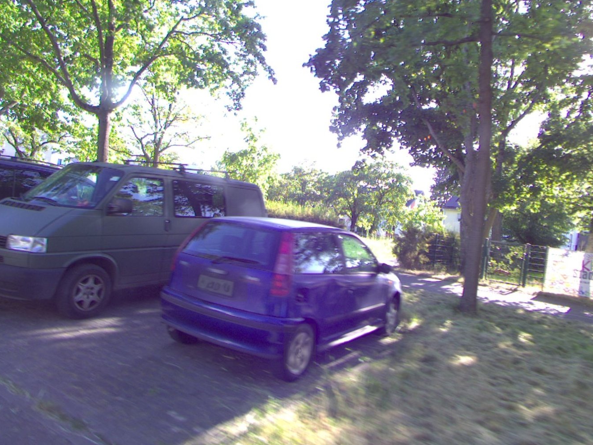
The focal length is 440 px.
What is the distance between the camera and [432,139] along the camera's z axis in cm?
1908

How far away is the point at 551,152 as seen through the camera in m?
15.7

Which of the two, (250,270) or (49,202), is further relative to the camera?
(49,202)

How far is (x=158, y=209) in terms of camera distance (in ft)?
20.6

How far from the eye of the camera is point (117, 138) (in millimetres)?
23906

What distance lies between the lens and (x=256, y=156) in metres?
20.1

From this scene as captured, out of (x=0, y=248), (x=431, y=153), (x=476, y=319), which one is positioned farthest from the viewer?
(x=431, y=153)

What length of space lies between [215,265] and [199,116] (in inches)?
890

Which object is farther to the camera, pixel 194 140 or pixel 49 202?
pixel 194 140

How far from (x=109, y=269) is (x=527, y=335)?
6.11m

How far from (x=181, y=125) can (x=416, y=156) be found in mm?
12193

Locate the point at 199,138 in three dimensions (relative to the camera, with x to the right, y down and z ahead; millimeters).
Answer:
(-5597, -4707, 25550)

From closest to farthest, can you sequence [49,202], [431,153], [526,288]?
[49,202] → [526,288] → [431,153]

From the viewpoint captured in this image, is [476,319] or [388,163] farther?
[388,163]

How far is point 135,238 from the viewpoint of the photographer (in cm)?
574

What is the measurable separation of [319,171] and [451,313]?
56215 mm

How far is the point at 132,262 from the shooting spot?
5.73 m

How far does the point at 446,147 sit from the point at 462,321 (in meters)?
12.2

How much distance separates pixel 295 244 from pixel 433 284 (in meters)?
9.77

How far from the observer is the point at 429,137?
64.3 ft

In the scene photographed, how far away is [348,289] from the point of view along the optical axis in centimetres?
476

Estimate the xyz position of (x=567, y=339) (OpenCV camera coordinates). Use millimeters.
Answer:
(4393, 1815, 7035)

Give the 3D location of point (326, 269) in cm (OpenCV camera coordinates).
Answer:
(29, 45, 437)
